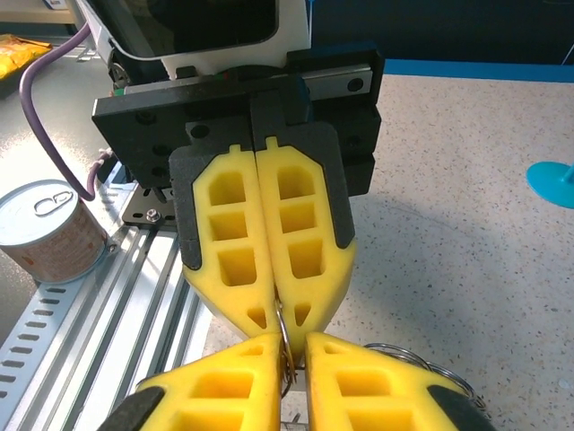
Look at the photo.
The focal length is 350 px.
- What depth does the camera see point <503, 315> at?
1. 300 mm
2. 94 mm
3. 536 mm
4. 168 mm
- 1
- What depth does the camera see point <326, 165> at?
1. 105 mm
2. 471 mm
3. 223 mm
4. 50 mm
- 1
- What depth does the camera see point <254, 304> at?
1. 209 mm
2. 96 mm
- 2
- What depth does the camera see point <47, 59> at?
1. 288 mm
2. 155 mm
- 1
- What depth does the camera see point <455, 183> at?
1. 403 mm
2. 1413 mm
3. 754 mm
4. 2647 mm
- 1
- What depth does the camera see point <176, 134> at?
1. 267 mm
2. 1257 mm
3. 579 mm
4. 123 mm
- 4
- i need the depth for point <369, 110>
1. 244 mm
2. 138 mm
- 2
